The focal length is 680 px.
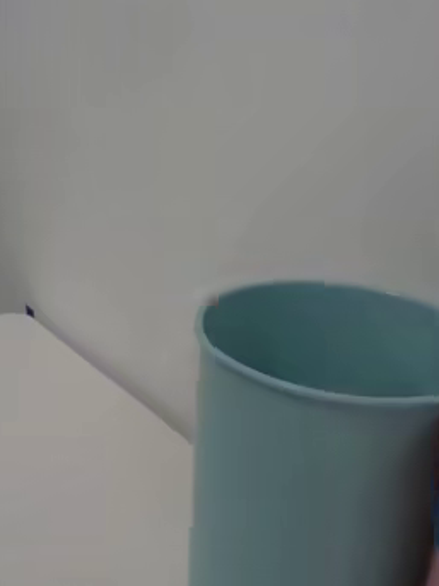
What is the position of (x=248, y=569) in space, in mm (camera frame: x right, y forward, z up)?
(16, 356, -150)

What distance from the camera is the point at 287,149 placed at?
51.4cm

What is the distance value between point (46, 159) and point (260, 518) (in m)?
0.626

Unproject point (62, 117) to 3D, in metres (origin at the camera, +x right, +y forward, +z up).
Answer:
(-0.185, 0.793, 0.206)

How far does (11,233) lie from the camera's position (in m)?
0.978

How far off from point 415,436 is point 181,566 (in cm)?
26.2

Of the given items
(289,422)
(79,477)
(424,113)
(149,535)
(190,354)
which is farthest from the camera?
(190,354)

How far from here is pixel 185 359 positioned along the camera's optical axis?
66.6 cm

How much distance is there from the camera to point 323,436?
0.310m

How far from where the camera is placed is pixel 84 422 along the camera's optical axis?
0.678m

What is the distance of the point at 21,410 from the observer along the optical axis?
27.17 inches

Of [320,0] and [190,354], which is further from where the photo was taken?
[190,354]

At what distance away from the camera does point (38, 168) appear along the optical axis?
86.8 centimetres

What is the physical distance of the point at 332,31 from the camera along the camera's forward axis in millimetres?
465

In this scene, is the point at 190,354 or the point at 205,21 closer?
the point at 205,21

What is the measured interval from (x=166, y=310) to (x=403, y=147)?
31.9 centimetres

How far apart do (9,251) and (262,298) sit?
25.67 inches

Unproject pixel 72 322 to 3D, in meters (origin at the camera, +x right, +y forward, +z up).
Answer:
(-0.190, 0.859, -0.038)

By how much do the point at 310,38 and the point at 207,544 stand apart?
13.59 inches

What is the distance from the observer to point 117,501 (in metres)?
0.561

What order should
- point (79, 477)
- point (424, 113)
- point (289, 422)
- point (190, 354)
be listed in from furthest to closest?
1. point (190, 354)
2. point (79, 477)
3. point (424, 113)
4. point (289, 422)

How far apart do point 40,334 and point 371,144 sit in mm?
559

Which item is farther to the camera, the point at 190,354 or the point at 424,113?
the point at 190,354
